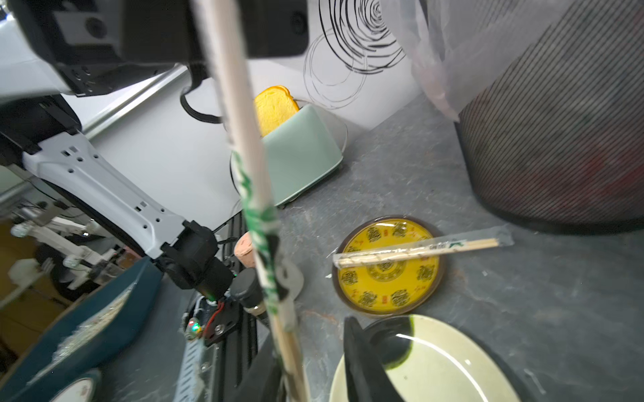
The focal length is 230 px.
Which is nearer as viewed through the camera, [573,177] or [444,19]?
[444,19]

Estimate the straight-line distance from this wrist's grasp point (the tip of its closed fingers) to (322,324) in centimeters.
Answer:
22.7

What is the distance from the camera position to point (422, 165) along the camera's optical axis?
42.8cm

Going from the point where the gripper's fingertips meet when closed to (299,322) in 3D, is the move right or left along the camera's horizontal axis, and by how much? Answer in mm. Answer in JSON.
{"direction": "left", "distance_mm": 24}

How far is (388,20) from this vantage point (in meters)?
0.23

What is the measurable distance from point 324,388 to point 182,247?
286mm

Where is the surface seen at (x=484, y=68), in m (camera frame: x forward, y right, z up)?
(0.172, 0.130, 0.094)

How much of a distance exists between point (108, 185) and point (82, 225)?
107.0 centimetres

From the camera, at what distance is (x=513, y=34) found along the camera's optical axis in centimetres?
14.8

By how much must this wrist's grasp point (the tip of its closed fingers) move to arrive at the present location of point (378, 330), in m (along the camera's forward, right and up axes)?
(0.145, 0.067, -0.080)

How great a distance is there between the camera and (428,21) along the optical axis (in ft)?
0.60

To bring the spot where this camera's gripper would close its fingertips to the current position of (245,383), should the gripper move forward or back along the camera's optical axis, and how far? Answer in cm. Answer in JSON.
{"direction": "back", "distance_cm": 3.2}

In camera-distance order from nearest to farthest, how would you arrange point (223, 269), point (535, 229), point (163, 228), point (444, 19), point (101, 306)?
point (444, 19) < point (535, 229) < point (163, 228) < point (223, 269) < point (101, 306)

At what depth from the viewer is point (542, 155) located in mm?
195

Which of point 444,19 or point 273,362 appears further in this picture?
point 444,19

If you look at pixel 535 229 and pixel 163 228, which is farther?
pixel 163 228

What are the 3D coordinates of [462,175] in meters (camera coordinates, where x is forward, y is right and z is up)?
(0.361, 0.236, 0.037)

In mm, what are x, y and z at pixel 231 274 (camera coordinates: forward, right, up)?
(445, -166, -137)

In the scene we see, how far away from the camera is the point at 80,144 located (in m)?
0.31

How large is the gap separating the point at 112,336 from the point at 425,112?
2.782 feet

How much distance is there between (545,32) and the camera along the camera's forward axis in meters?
0.14

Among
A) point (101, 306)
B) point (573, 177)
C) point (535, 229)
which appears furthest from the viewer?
point (101, 306)

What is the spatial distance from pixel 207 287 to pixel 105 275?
1.922ft

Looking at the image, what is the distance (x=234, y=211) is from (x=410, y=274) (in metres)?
0.59

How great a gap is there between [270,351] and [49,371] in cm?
67.8

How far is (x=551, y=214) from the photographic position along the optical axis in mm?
225

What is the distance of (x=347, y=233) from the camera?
0.40 m
